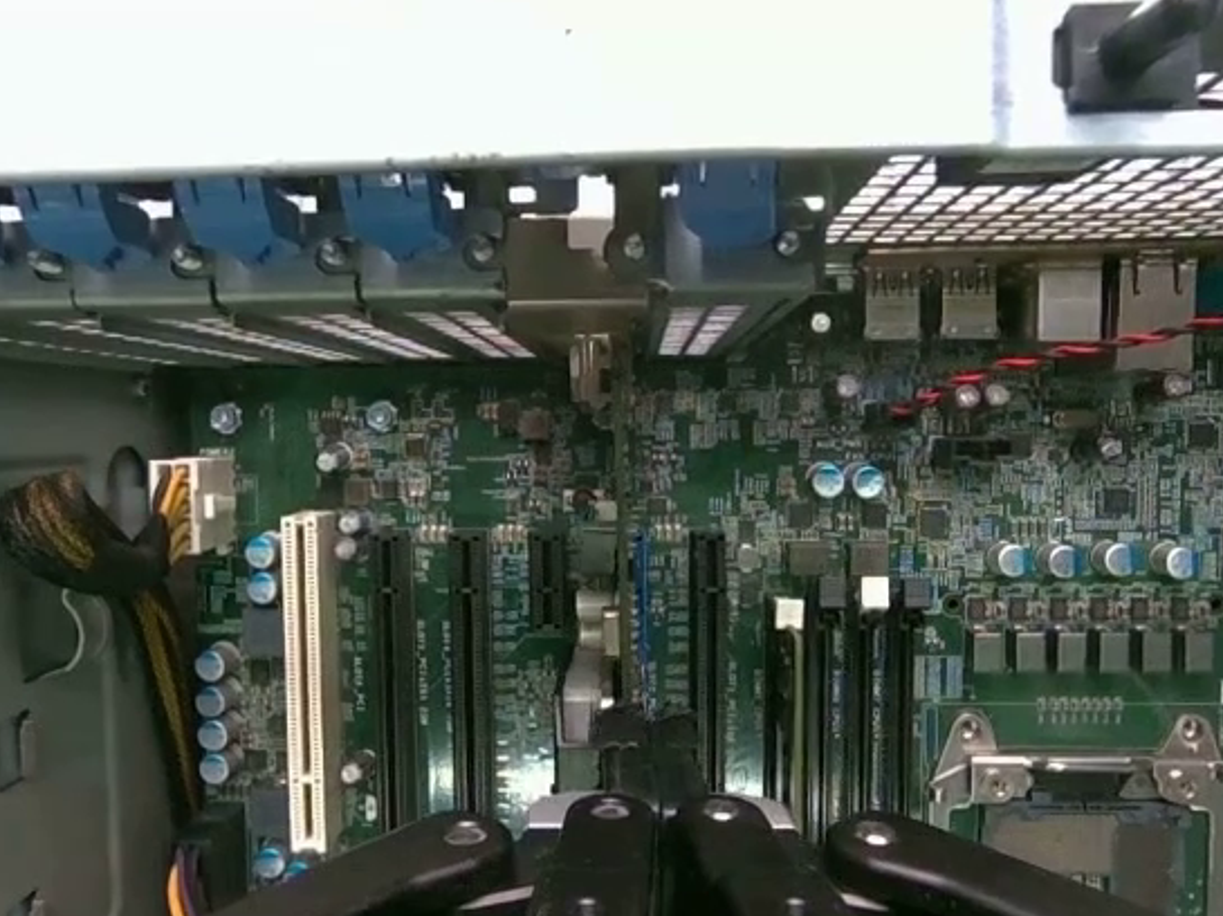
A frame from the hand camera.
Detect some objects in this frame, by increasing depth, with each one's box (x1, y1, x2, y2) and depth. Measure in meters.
1. blue plastic clip: [678, 159, 779, 251]; 0.105 m
2. blue plastic clip: [339, 173, 453, 263]; 0.107 m
3. blue plastic clip: [175, 177, 305, 265]; 0.108 m
4. blue plastic clip: [16, 184, 150, 269]; 0.109 m
5. white power connector: [148, 456, 236, 557]; 0.218 m
6. blue silver capacitor: [844, 462, 886, 501]; 0.219 m
7. white expansion slot: [281, 512, 343, 853]; 0.219 m
8. blue silver capacitor: [808, 462, 846, 501]; 0.220 m
9. black memory slot: [873, 608, 920, 815]; 0.221 m
10. black memory slot: [689, 532, 727, 790]; 0.221 m
11. black memory slot: [527, 530, 574, 631]; 0.222 m
12. black memory slot: [370, 532, 424, 828]; 0.224 m
13. blue silver capacitor: [245, 532, 281, 570]; 0.225 m
14. blue silver capacitor: [247, 572, 278, 606]; 0.226 m
15. blue silver capacitor: [193, 640, 242, 685]; 0.227 m
16. blue silver capacitor: [251, 846, 287, 882]; 0.229 m
17. black memory slot: [449, 530, 496, 813]; 0.229 m

